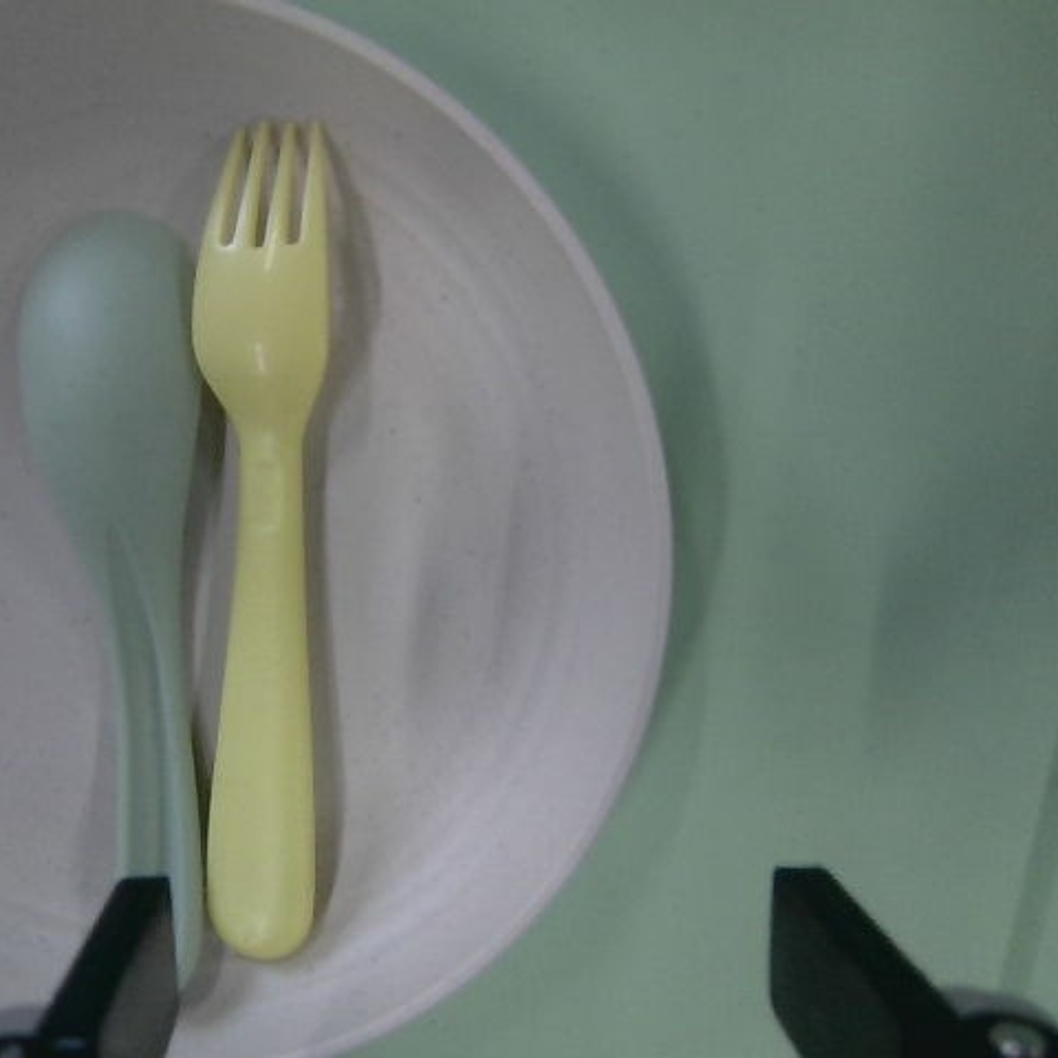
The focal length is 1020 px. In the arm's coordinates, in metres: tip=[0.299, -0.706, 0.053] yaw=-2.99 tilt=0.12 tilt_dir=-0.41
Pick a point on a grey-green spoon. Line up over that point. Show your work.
Grey-green spoon: at (109, 380)
Spot straight below the gripper: (473, 823)
Gap right in the picture ≈ -0.066 m
Gap up in the picture ≈ 0.086 m
Picture right, in the arm's axes = (cos(yaw), sin(yaw)) = (cos(-2.99), sin(-2.99)) = (-0.989, -0.151)
Picture up, in the arm's axes = (-sin(yaw), cos(yaw)) = (0.151, -0.989)
Move = gap right × picture right + gap up × picture up = -0.066 × (-0.989, -0.151) + 0.086 × (0.151, -0.989) = (0.078, -0.075) m
New position = tip + move = (0.299, -0.706) + (0.078, -0.075) = (0.377, -0.781) m
Distance to move = √(0.078² + (-0.075)²) = 0.108 m
Lined up before the move (within 0.02 m)? 0.108 ≥ 0.02, so no
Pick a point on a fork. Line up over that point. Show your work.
Fork: at (261, 314)
Spot straight below the gripper: (473, 823)
Gap right in the picture ≈ -0.035 m
Gap up in the picture ≈ 0.096 m
Picture right, in the arm's axes = (cos(yaw), sin(yaw)) = (cos(-2.99), sin(-2.99)) = (-0.989, -0.151)
Picture up, in the arm's axes = (-sin(yaw), cos(yaw)) = (0.151, -0.989)
Move = gap right × picture right + gap up × picture up = -0.035 × (-0.989, -0.151) + 0.096 × (0.151, -0.989) = (0.049, -0.090) m
New position = tip + move = (0.299, -0.706) + (0.049, -0.090) = (0.348, -0.796) m
Distance to move = √(0.049² + (-0.090)²) = 0.102 m
Lined up before the move (within 0.02 m)? 0.102 ≥ 0.02, so no
